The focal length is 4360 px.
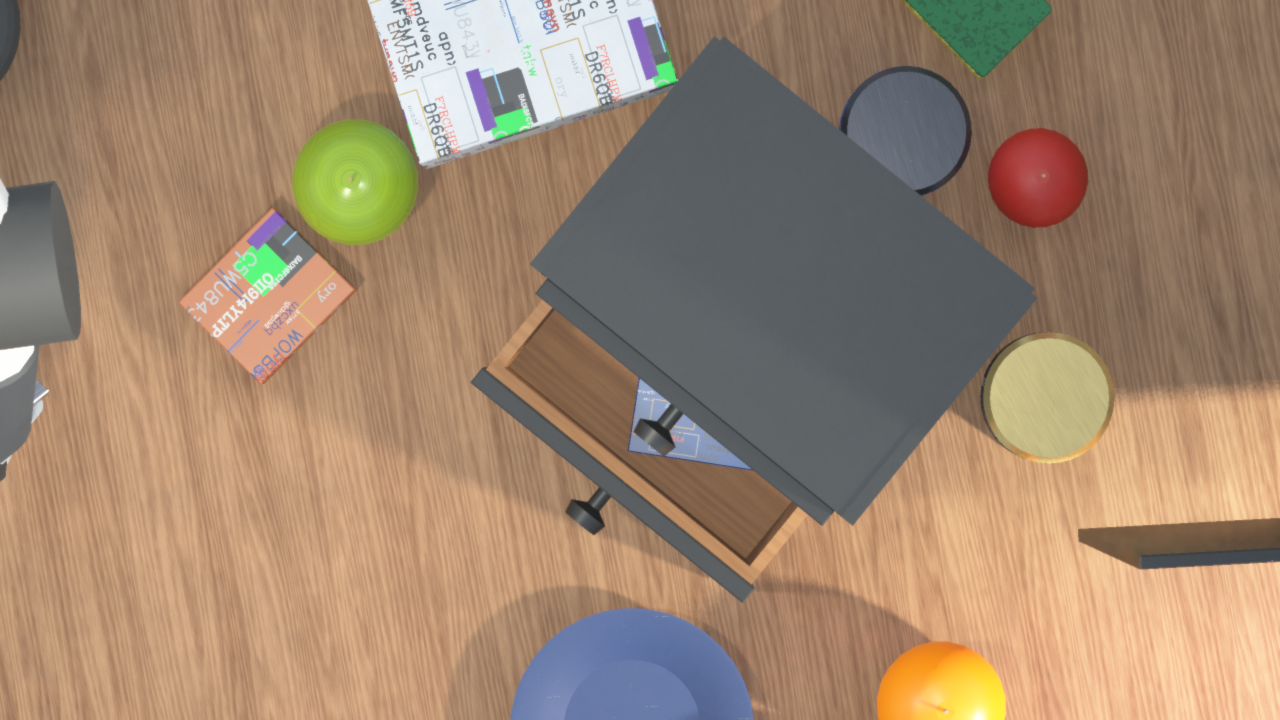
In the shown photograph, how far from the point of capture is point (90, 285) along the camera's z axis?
2854 millimetres

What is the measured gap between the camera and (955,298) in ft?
8.417

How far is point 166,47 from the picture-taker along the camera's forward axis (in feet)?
9.360

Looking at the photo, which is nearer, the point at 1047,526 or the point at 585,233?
the point at 585,233

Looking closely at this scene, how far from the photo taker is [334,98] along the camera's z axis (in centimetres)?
285.3

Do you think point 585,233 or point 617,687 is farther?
point 617,687

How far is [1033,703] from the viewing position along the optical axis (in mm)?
2855

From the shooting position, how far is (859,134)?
2.818 metres

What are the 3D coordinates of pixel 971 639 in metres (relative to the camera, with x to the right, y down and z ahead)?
(0.217, 0.183, 2.855)

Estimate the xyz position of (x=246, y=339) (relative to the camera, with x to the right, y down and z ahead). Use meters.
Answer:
(-0.255, -0.013, 2.826)

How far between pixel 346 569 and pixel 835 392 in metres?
0.438

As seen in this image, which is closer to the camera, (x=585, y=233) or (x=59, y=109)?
(x=585, y=233)

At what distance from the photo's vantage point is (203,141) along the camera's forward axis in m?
2.853

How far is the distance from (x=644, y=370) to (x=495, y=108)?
267 mm

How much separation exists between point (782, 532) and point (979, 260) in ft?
0.873

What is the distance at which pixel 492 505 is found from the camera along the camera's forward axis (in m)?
2.854

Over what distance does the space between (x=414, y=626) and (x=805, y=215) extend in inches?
18.10

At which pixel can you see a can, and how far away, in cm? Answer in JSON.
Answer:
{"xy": [1047, 397], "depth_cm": 281.9}
